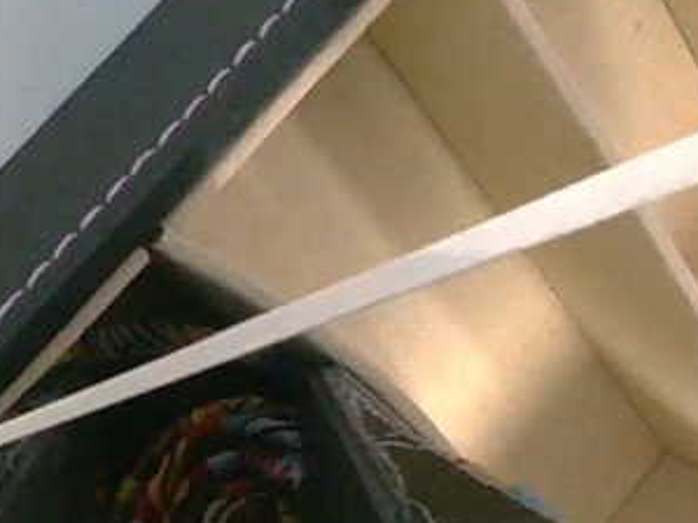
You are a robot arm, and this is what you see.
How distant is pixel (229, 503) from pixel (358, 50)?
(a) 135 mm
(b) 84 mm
(b) 84 mm
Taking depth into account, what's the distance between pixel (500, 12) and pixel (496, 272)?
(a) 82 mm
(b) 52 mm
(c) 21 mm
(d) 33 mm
(a) 82 mm
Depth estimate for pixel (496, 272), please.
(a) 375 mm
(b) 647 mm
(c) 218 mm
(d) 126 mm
(c) 218 mm
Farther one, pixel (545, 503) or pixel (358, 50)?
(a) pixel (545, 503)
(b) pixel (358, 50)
(a) pixel (545, 503)
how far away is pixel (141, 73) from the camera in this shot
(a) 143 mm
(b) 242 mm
(a) 143 mm
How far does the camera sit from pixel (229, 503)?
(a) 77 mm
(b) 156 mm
(b) 156 mm
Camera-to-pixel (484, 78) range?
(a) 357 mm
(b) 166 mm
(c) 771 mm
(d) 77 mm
(b) 166 mm
